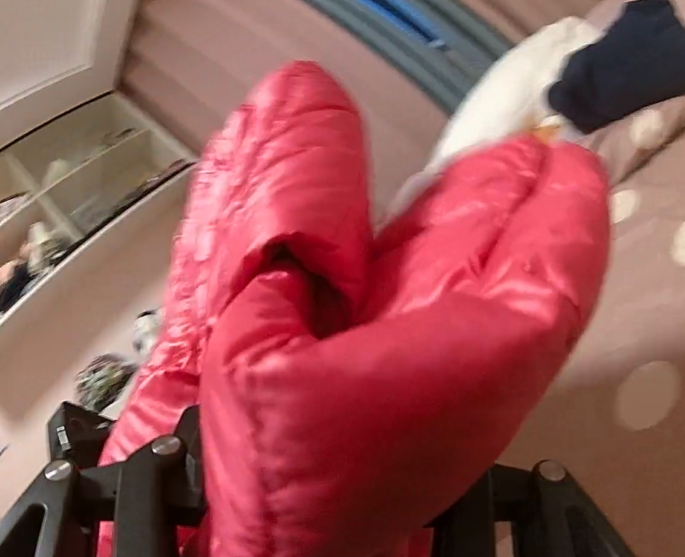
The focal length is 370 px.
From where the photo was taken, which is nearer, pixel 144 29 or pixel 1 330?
pixel 1 330

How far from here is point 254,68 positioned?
1537 mm

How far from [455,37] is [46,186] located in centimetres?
197.2

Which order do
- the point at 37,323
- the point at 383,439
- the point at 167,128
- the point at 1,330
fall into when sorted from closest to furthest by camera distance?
the point at 383,439 < the point at 1,330 < the point at 37,323 < the point at 167,128

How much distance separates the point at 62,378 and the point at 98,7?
1.870 metres

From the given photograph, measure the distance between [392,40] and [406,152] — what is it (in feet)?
1.634

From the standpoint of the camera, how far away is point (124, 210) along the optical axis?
1.582 meters

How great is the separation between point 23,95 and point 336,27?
158.4cm

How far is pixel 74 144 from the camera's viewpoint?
5.408 feet

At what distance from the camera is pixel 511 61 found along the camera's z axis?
69.5 centimetres

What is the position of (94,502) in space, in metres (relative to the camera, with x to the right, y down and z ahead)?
(-0.056, 0.052, 0.059)

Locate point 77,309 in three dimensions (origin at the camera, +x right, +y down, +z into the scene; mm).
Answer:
(-1281, 147, 1466)

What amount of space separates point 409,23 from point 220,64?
37.80 inches

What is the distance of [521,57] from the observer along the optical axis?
2.200 ft

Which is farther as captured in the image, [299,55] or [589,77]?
[299,55]

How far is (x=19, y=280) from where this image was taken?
1.214 metres

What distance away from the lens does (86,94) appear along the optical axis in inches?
63.96

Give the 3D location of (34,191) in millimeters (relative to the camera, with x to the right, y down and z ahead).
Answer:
(-1493, -440, 1316)

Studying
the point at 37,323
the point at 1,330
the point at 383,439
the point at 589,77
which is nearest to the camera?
the point at 383,439

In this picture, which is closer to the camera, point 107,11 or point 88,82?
point 107,11

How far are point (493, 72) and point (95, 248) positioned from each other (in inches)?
68.36

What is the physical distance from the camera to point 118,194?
170.3 cm

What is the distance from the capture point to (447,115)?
135.5 centimetres
